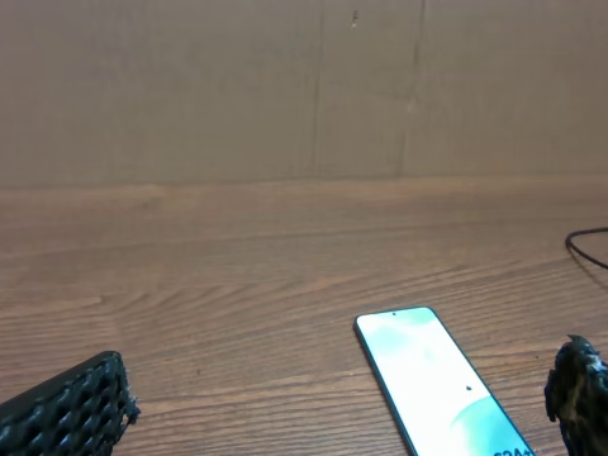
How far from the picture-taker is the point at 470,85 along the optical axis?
62.1 cm

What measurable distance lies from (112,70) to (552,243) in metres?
0.59

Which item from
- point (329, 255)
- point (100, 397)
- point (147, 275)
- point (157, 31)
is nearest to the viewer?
point (100, 397)

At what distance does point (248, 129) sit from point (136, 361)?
0.37 m

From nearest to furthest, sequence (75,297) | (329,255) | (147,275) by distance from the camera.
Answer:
(75,297) → (147,275) → (329,255)

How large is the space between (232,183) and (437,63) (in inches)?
13.76

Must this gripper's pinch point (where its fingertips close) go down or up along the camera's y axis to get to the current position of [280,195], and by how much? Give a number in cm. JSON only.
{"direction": "up", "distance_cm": 7.9}

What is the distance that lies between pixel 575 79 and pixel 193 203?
64.2cm

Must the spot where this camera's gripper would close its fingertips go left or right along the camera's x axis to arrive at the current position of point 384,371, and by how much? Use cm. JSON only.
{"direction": "right", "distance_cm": 5.6}

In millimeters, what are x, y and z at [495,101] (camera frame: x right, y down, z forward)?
(309, -203, 643)

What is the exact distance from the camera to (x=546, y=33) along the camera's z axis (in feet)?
1.99

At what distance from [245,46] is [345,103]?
158 mm

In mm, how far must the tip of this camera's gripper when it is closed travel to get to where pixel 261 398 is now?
213

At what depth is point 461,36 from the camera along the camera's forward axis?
0.58 m

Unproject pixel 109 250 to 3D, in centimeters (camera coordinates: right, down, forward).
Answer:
(-20.2, 2.3, 44.0)

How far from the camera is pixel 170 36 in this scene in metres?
0.51

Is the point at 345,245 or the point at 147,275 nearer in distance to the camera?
the point at 147,275

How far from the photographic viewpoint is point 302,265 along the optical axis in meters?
0.43

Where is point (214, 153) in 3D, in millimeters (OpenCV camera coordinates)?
(-126, -105, 592)

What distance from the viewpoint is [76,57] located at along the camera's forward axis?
0.51 meters

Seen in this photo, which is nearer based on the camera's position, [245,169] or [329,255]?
[329,255]

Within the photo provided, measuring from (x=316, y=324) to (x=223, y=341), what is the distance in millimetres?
78

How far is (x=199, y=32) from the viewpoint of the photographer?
0.52 m

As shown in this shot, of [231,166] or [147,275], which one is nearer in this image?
[147,275]

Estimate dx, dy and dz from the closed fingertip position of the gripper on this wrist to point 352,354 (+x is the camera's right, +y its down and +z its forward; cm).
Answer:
(3.4, 6.6, 23.0)

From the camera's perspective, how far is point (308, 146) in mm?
614

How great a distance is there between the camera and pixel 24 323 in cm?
34.1
